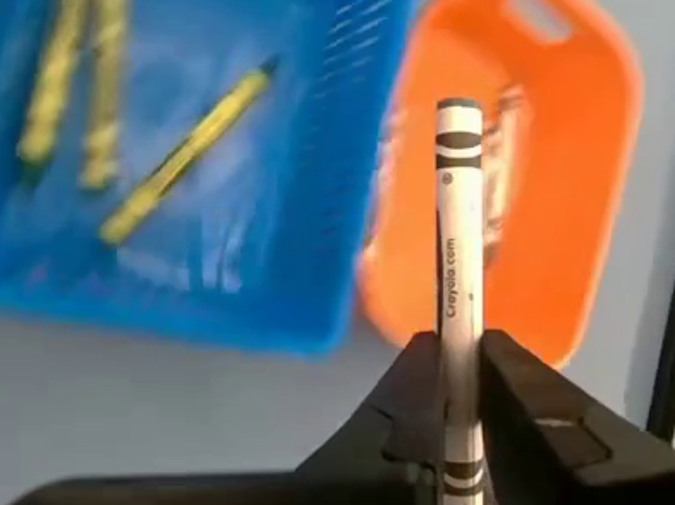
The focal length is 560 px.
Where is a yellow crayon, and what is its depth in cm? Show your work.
Location: (217, 124)
Edges: (104, 241), (276, 62)
Apparent size = sqrt((276 - 104)**2 + (241 - 62)**2) = 248 px
Actual size ~ 9.3 cm
Distance from the camera = focal length * actual size / apparent size = 560 * 9.3 / 248 = 21.0 cm
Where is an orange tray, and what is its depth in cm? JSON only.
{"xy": [483, 50], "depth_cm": 26.3}
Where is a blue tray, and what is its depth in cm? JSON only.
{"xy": [227, 273], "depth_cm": 20.8}
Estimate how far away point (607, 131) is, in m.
0.250
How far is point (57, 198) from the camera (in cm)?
18.0
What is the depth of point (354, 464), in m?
0.060
